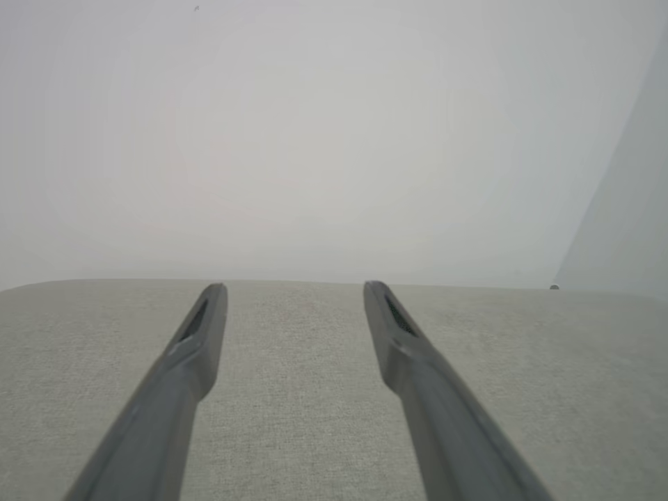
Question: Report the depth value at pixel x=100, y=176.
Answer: 506 mm

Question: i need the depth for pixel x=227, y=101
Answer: 500 mm

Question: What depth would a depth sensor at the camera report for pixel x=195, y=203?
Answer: 561 mm

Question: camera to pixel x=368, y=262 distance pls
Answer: 692 mm

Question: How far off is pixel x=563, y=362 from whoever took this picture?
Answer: 383 mm

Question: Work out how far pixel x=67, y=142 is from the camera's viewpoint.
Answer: 474 mm

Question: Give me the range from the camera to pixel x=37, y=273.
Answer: 544 mm

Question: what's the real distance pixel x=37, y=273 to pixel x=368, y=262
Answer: 605 mm

